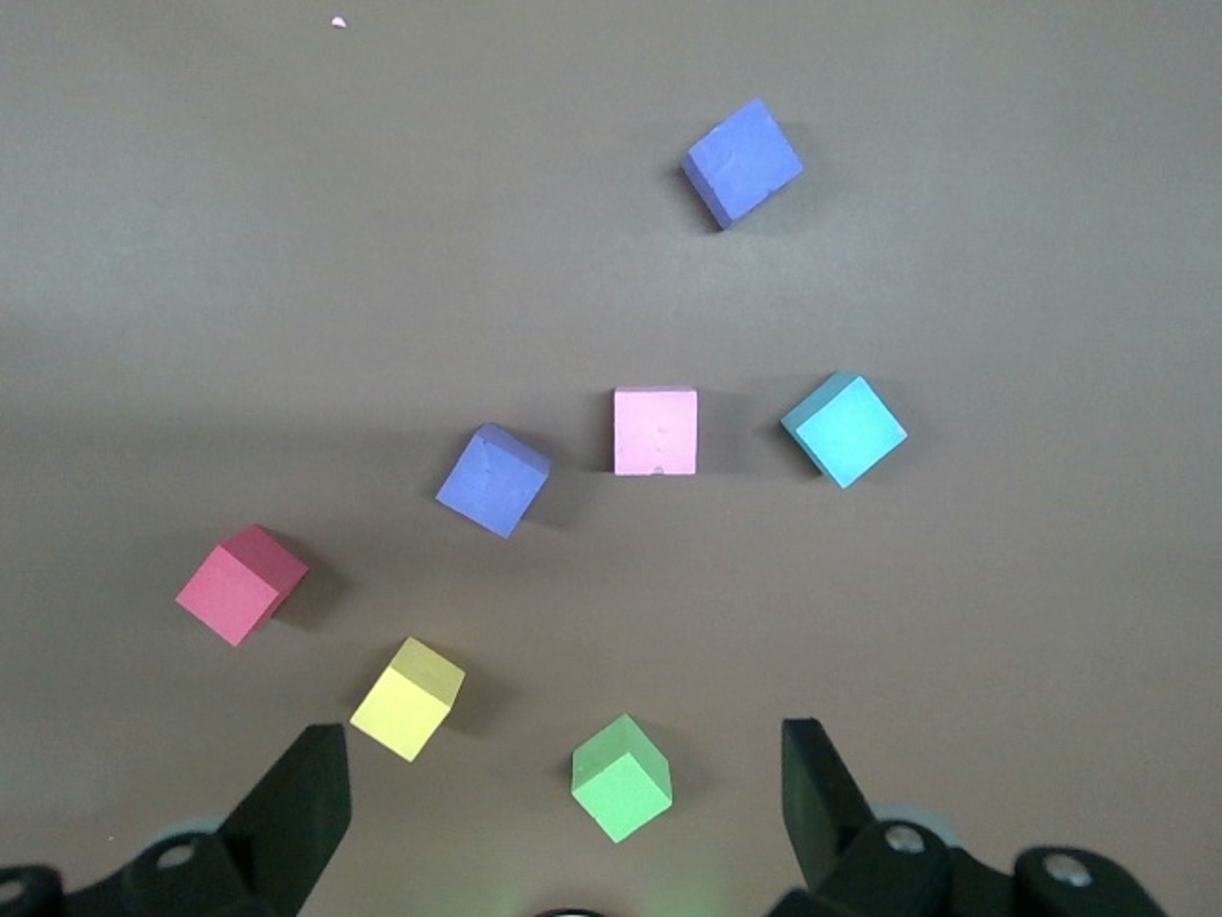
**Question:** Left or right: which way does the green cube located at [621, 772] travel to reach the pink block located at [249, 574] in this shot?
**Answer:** Left

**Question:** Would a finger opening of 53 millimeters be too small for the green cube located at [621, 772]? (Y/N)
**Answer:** Y

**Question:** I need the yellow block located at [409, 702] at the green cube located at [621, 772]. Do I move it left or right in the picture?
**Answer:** Right

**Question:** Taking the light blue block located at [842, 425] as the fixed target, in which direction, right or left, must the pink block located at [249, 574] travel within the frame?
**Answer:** Right

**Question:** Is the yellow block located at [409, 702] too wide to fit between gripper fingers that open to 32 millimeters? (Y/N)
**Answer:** Y

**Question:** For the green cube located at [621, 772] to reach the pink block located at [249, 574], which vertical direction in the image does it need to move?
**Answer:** Up

